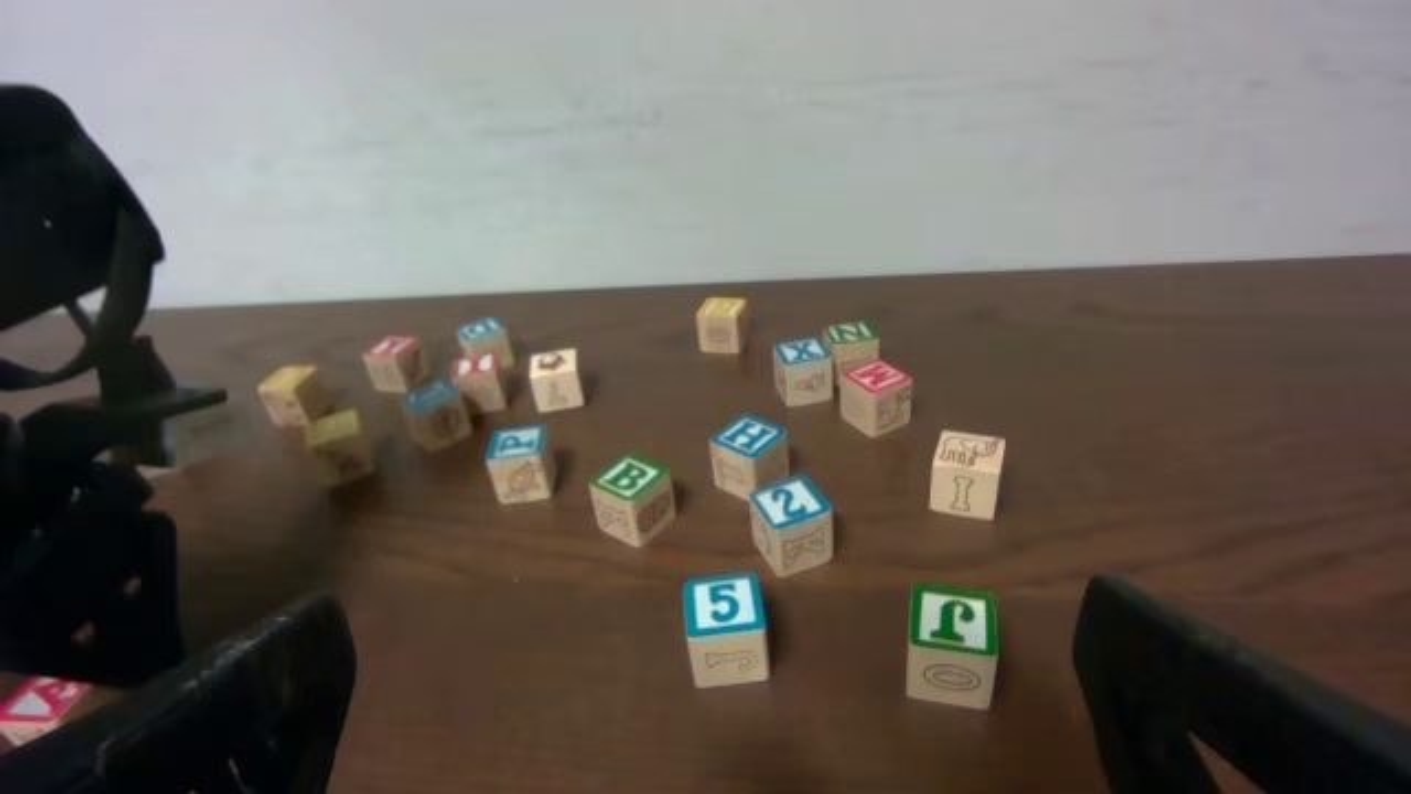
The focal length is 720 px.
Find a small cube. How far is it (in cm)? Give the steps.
Pixel: (966, 462)
Edges: (960, 514), (972, 435)
Apparent span = sqrt((972 - 960)^2 + (514 - 435)^2) = 80 px
True span: about 3.8 cm
Depth = focal length * true span / apparent span = 720 * 3.8 / 80 = 34.2 cm
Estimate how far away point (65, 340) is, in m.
0.671
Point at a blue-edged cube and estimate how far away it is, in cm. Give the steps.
Pixel: (752, 442)
Edges: (713, 459), (786, 452)
Apparent span = sqrt((786 - 713)^2 + (459 - 452)^2) = 73 px
True span: about 3.7 cm
Depth = focal length * true span / apparent span = 720 * 3.7 / 73 = 36.5 cm
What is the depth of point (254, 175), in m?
0.635
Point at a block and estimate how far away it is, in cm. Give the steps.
Pixel: (953, 642)
Edges: (947, 701), (958, 587)
Apparent span = sqrt((958 - 947)^2 + (701 - 587)^2) = 115 px
True span: about 4.1 cm
Depth = focal length * true span / apparent span = 720 * 4.1 / 115 = 25.7 cm
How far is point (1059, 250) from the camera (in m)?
0.570
